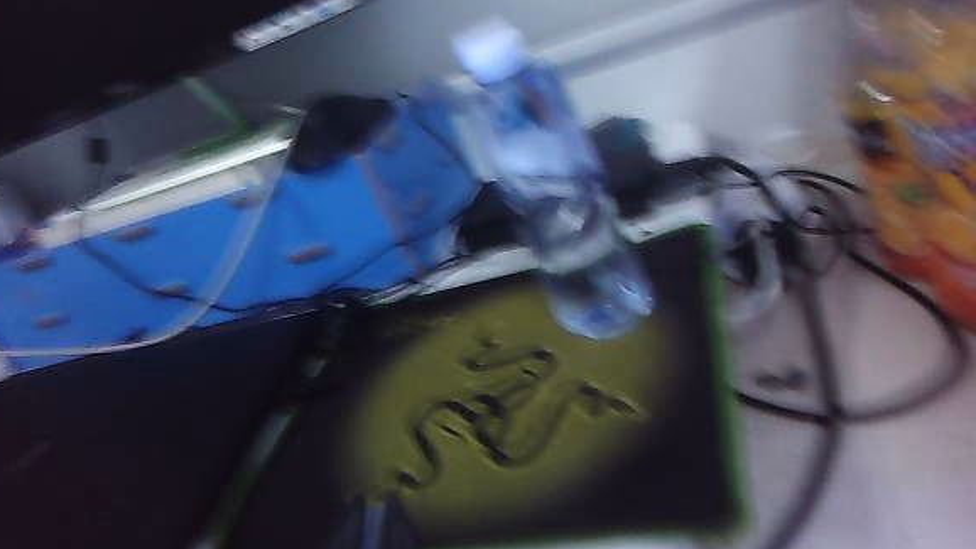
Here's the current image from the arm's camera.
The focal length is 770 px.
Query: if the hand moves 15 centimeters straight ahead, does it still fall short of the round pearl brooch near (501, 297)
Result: There isn't a round pearl brooch in this view.
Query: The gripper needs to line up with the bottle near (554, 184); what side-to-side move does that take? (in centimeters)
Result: Roughly 6.2 centimeters to the right.
